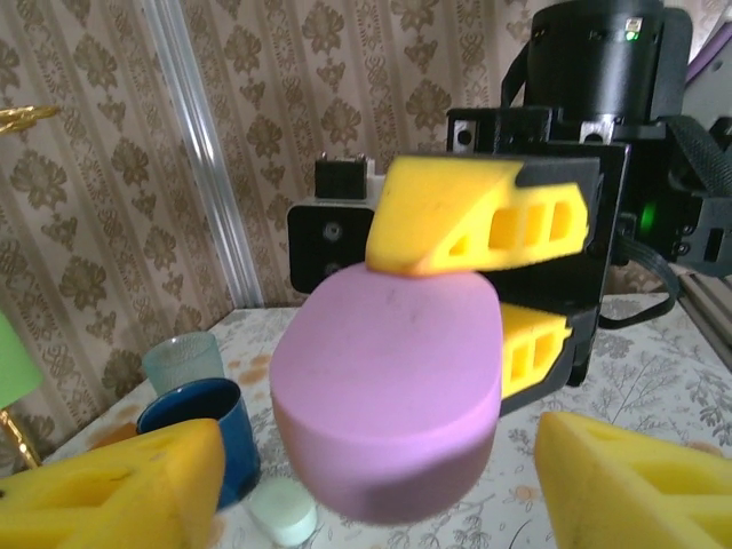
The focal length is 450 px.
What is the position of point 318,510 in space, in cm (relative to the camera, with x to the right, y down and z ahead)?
(-4.2, 19.4, 36.4)

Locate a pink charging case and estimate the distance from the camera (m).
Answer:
(389, 400), 0.064 m

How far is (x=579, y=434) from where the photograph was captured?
0.08 meters

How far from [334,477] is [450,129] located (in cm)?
14.2

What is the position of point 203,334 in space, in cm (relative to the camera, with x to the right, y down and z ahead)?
(-18.8, 6.7, 50.0)

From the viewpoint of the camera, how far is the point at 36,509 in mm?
63

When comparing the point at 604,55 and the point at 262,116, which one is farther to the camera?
the point at 262,116

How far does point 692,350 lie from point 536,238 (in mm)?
474

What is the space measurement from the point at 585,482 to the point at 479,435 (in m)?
0.03

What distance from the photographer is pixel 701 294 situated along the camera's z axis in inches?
22.49

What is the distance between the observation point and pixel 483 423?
0.07 metres

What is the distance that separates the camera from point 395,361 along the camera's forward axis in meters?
0.07

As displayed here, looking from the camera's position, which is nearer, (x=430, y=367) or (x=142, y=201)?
(x=430, y=367)

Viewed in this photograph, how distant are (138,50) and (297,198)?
32.7 centimetres

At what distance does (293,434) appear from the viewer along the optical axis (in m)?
0.07

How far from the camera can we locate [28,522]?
0.198 ft

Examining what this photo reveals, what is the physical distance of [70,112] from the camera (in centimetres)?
56.9

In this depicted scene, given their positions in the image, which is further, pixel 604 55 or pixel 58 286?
pixel 58 286
